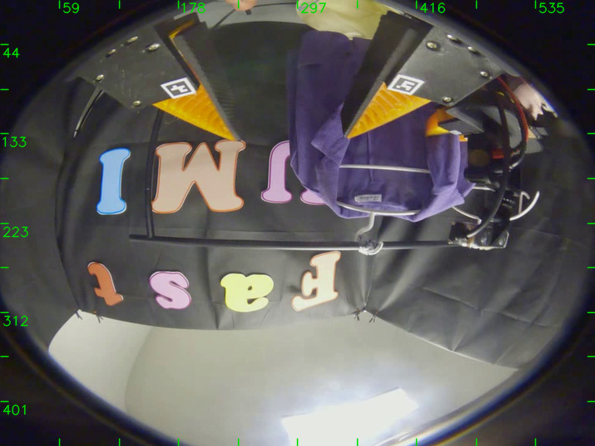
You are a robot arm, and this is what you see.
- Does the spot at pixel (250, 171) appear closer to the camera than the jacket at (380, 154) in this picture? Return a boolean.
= False
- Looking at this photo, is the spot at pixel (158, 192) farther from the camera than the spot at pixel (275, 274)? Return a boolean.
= False
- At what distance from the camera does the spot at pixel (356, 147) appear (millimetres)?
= 319
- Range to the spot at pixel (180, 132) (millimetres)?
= 554
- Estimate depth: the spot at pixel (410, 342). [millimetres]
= 1144
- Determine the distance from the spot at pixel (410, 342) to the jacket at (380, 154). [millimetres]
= 1710
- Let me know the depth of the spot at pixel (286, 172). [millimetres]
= 727
